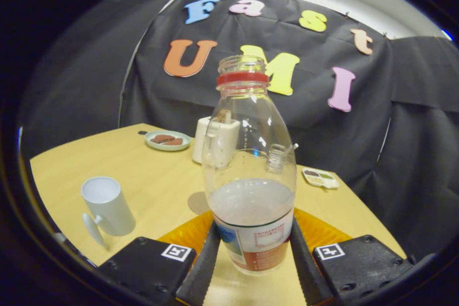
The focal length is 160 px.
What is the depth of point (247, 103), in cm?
9.2
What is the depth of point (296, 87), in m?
0.786
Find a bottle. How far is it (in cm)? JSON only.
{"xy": [250, 168], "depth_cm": 8.8}
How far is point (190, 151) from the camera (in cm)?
62.6
